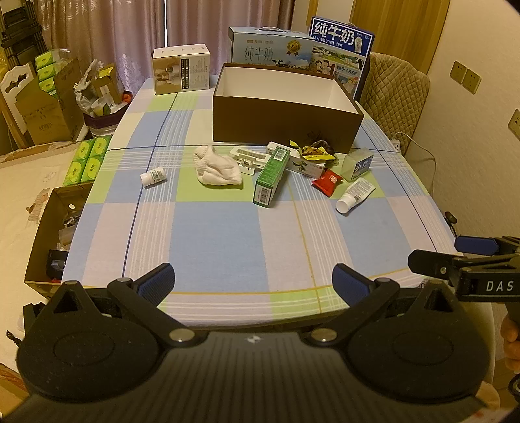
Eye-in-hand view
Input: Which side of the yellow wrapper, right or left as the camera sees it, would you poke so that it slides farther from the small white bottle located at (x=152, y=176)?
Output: Left.
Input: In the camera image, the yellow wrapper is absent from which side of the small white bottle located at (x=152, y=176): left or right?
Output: Left.
